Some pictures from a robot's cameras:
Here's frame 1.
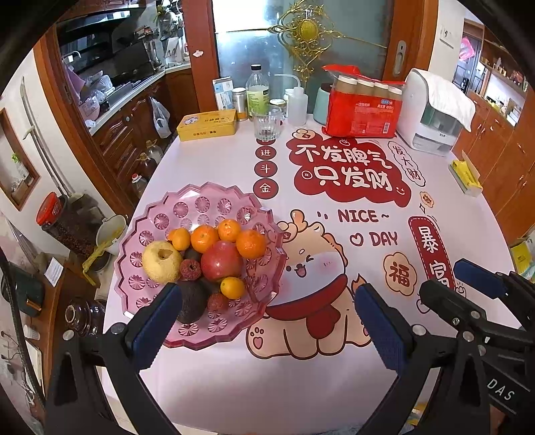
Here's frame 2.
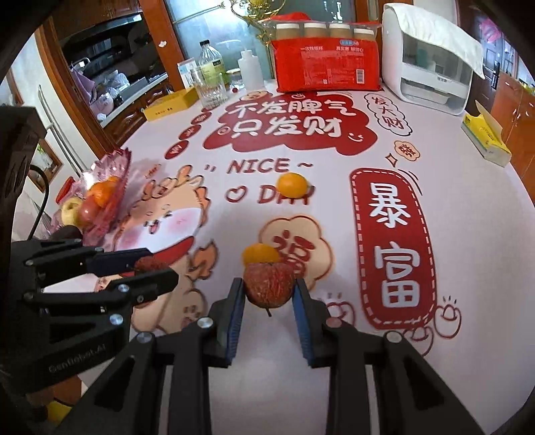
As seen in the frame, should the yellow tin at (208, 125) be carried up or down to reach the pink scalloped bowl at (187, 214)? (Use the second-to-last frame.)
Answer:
down
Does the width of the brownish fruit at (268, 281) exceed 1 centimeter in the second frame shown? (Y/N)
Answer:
Y
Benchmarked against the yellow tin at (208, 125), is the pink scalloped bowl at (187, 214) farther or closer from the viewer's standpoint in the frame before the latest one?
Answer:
closer
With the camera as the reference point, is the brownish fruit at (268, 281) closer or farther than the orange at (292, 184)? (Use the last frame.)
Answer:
closer
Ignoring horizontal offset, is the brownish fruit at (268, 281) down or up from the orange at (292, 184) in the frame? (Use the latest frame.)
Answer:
down
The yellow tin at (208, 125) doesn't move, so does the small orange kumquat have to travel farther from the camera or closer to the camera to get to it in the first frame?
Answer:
farther
